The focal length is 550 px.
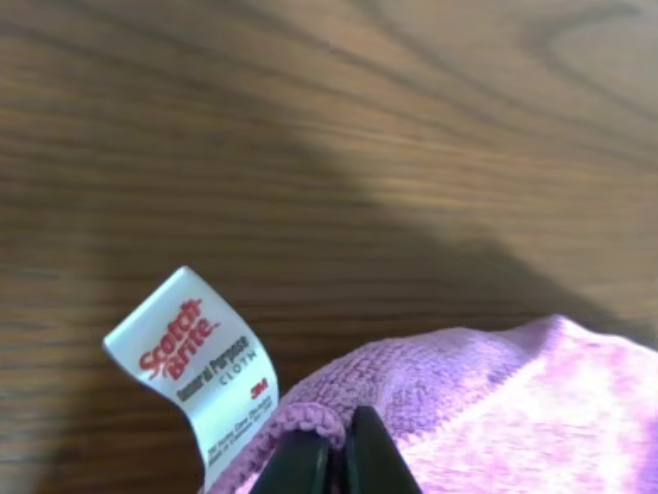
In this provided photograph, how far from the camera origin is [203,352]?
0.529 feet

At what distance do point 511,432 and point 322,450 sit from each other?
18.2cm

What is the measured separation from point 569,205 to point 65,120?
0.744 feet

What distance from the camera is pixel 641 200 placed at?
0.307 metres

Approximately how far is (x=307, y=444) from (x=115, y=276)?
10.0 centimetres

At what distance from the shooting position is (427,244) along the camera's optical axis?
219 millimetres

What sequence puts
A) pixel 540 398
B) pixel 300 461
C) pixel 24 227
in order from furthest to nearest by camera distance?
pixel 540 398 > pixel 24 227 > pixel 300 461

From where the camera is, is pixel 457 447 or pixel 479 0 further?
pixel 479 0

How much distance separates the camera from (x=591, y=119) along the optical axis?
0.285 m

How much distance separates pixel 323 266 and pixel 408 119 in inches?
2.79

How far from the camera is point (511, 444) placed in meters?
0.233

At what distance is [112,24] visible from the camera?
159mm

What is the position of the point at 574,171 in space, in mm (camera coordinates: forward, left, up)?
(274, -123, 38)

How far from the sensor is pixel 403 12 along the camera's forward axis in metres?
0.219

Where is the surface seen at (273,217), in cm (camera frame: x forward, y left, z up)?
(18.4, 1.9, 1.0)

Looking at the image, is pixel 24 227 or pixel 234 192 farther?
pixel 234 192

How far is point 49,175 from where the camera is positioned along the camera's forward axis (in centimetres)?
14.9

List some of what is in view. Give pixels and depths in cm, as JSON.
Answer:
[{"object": "purple cloth", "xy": [533, 440], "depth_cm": 24.0}]
